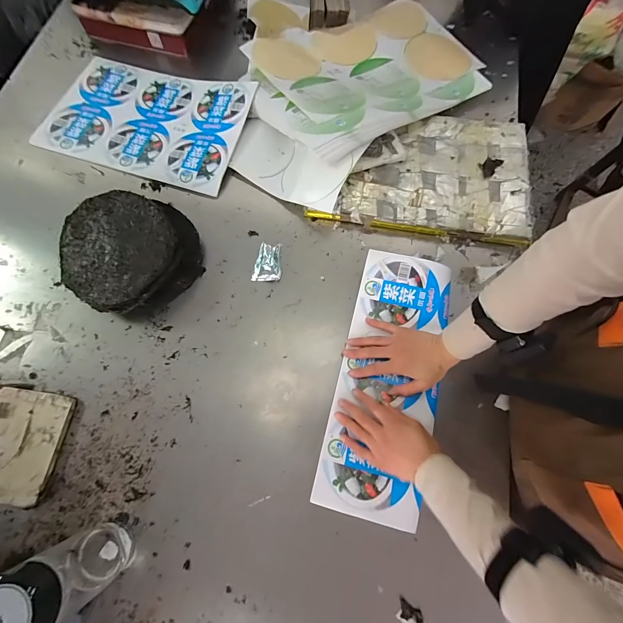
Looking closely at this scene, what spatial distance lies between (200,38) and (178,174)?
0.414 metres

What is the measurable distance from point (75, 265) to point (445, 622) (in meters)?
0.786

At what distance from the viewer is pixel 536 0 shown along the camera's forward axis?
787mm

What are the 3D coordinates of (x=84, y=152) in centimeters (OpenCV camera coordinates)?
(-48.4, -33.8, 67.8)

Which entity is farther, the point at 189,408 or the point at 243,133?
the point at 243,133

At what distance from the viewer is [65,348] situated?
1.818ft

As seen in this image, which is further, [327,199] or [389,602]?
[327,199]

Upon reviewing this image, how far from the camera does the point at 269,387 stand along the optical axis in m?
0.546

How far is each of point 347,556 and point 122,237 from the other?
61.9 cm

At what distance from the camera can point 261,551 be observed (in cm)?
46.7

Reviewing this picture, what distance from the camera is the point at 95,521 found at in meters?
0.476

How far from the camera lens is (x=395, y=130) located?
671mm

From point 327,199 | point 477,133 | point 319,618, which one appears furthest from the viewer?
point 477,133

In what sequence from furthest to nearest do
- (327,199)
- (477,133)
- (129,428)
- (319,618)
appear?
(477,133) → (327,199) → (129,428) → (319,618)

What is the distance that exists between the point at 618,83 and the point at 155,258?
2.068 meters

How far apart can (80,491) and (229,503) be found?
22.9 cm

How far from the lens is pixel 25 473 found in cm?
47.9

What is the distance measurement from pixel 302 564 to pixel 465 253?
0.602m

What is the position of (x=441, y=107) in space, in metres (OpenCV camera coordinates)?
(0.289, -0.454, 0.709)

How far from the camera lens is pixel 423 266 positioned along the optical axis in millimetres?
571

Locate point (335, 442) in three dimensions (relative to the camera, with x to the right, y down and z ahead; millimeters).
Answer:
(37, 204, 496)

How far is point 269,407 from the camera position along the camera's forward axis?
0.537 metres

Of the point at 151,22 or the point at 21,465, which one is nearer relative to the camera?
the point at 21,465
